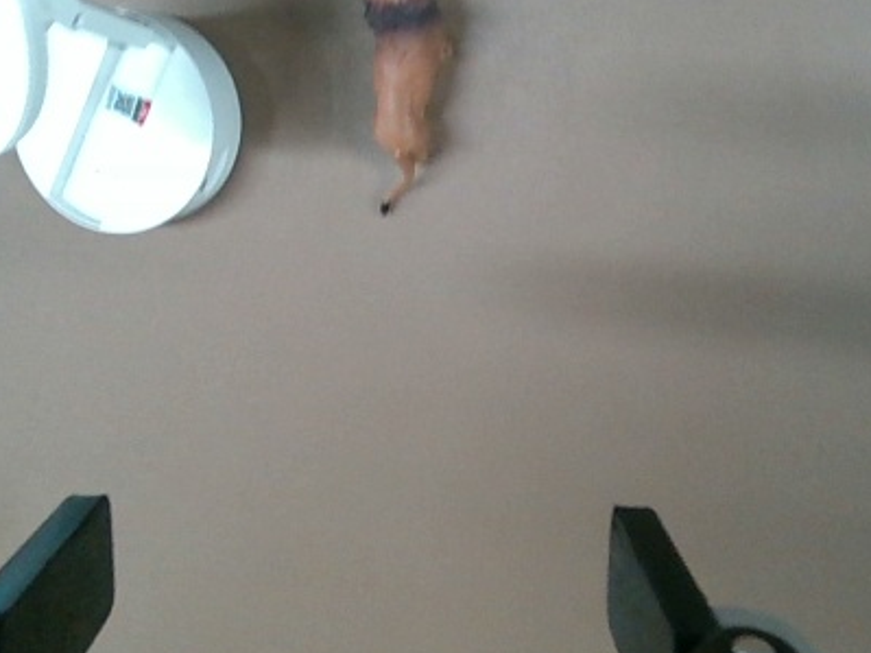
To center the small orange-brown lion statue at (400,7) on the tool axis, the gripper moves 0.4 cm to the right and 14.2 cm up.
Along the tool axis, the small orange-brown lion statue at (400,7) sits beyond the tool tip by 21.4 cm.
